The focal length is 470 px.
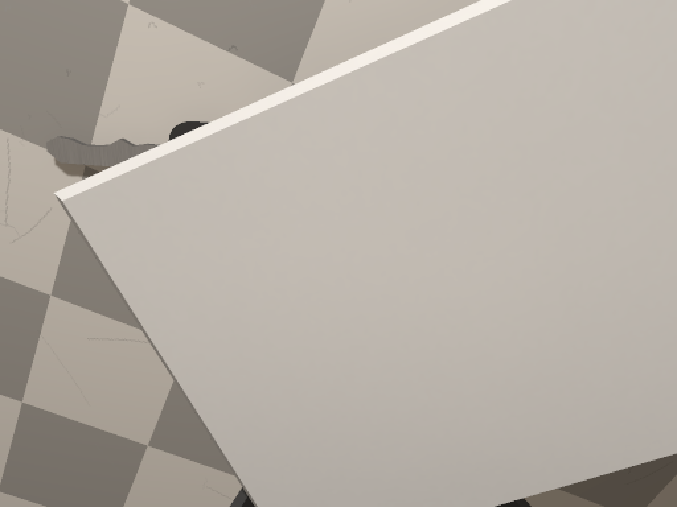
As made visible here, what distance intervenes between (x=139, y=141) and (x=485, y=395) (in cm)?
11.2

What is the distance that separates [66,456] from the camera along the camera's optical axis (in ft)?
0.52

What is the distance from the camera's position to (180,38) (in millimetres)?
113

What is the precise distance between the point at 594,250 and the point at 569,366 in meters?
0.01

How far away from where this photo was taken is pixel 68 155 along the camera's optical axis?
0.12m

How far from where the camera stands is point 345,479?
0.148 feet

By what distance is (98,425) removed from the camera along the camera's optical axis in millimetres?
154

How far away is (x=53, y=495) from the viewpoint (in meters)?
0.17

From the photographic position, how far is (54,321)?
14.1 centimetres

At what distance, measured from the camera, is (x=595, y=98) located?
3.3cm

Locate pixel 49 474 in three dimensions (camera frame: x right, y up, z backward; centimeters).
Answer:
(-10.0, -7.7, -16.2)

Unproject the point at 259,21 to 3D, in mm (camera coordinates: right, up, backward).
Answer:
(-19, 56, -112)

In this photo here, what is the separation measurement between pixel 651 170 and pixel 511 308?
15 mm
